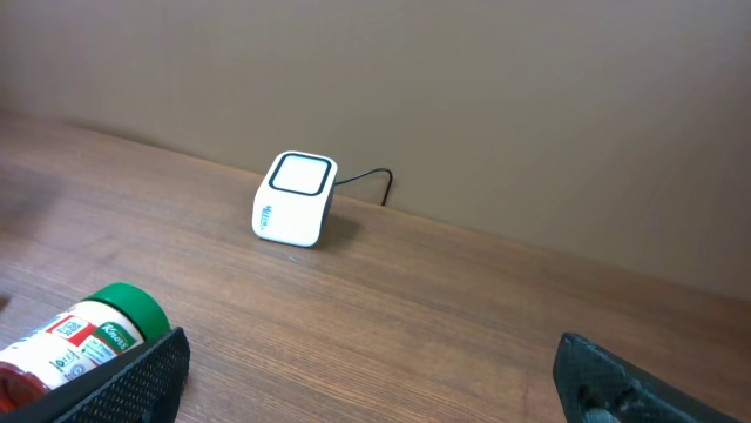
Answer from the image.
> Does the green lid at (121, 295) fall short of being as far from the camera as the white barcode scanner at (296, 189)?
yes
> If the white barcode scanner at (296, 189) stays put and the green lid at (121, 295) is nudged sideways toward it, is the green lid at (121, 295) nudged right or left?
right
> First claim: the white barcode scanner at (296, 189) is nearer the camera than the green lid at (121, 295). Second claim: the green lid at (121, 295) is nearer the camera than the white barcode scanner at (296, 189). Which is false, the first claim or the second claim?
the first claim
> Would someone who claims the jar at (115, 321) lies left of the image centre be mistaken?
no
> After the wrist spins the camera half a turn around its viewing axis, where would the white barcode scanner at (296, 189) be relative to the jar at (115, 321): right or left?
left
